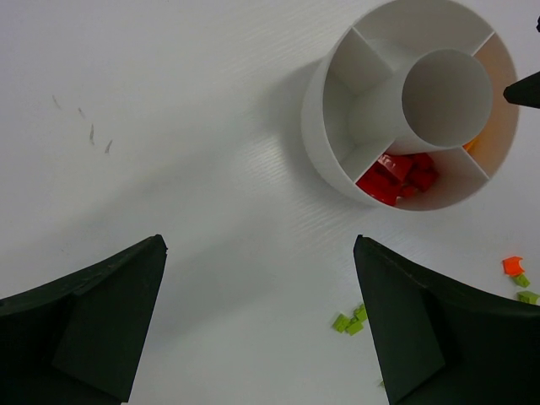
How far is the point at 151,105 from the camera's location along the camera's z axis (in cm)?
29.2

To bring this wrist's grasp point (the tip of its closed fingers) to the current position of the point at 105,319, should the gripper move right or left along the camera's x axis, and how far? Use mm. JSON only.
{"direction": "left", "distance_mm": 43}

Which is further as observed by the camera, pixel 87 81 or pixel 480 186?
pixel 87 81

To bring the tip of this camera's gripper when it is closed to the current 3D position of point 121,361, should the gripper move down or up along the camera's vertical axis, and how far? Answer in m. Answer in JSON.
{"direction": "down", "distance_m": 0.034}

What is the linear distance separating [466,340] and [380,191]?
211 mm

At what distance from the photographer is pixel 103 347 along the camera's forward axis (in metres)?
0.096

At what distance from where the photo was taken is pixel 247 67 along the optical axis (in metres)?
0.300

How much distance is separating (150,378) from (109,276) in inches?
10.48

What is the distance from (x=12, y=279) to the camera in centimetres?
29.0

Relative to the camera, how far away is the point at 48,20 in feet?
0.905

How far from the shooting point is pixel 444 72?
0.739 ft

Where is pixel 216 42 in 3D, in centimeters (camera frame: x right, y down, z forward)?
(-5.1, -14.4, 29.5)

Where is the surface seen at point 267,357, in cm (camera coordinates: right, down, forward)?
(-0.5, 15.3, 32.6)

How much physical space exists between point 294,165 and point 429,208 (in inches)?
4.95

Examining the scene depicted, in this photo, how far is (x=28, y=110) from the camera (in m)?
0.280

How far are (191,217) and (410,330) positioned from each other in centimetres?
24.3

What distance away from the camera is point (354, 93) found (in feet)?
0.946

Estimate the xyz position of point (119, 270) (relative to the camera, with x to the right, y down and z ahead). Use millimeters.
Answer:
(-50, 22, 106)

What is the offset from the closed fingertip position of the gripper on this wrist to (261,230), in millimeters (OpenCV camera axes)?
(-5, 8, 165)

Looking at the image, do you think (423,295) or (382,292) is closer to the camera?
(423,295)

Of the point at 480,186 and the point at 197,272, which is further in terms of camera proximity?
the point at 197,272

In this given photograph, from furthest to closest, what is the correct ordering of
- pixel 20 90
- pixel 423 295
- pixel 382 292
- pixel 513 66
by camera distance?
pixel 20 90 → pixel 513 66 → pixel 382 292 → pixel 423 295

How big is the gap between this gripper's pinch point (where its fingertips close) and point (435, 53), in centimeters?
16.3

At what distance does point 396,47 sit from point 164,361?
361 mm

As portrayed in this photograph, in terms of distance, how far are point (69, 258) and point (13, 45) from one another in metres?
0.185

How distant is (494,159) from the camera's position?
0.806 ft

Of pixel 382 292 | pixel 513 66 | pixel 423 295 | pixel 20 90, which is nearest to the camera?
pixel 423 295
